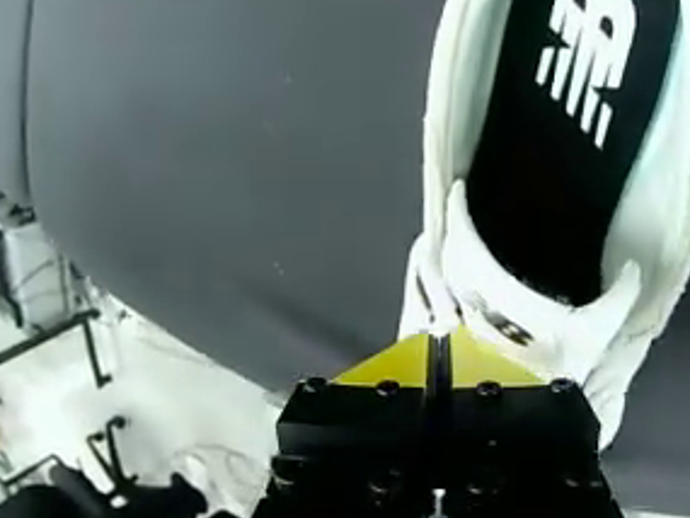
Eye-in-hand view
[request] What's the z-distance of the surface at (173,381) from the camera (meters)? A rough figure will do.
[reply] About 1.78 meters.
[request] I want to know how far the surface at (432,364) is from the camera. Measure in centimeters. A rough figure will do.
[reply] About 10 centimeters.
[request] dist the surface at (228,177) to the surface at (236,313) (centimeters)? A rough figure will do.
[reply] About 9 centimeters.
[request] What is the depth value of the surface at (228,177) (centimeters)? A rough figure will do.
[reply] About 30 centimeters.
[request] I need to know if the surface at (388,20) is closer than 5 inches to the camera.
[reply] Nope.
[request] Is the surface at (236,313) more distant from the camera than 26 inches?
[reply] Nope.
